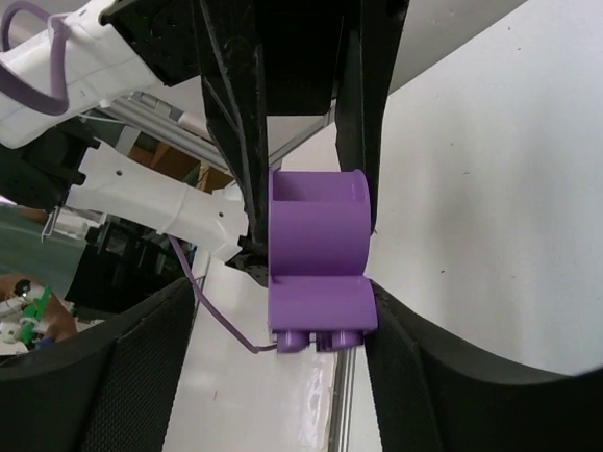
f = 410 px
Of point (182, 395) and point (358, 161), the camera is closer to point (358, 161).
Point (431, 167) lies at roughly 19.9 inches from the camera.
In camera coordinates, point (416, 178) has a depth of 20.4 inches.
The real-world distance between point (416, 178) and point (358, 161) is approximately 15.3 inches.
In this photo, of point (205, 242) and point (28, 311), the more distant one is point (28, 311).
From where the picture was taken, point (496, 344) is about 13.9 inches away.
